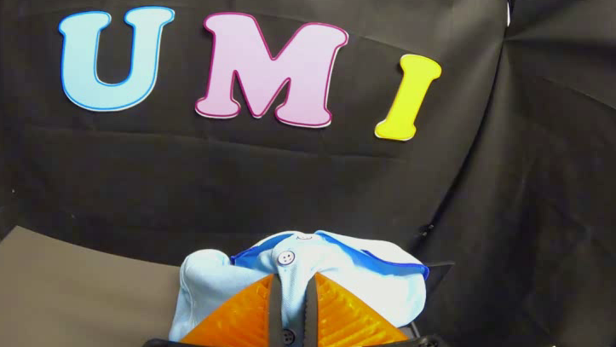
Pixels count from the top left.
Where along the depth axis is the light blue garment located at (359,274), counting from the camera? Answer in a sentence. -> From the viewpoint of this photo, the light blue garment located at (359,274) is 14.8 centimeters away.
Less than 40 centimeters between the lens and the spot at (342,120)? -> No
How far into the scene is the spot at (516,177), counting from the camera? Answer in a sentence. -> The estimated depth of the spot at (516,177) from the camera is 75.8 centimeters.
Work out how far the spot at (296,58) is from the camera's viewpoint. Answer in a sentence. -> Along the camera's viewing axis, the spot at (296,58) is 64.2 centimeters out.
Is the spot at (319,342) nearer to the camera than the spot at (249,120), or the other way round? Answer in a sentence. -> Checking the spot at (249,120) against the spot at (319,342), the one with less depth is the spot at (319,342).
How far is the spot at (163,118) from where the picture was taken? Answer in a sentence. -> By my estimate, the spot at (163,118) is 63.6 centimeters from the camera.
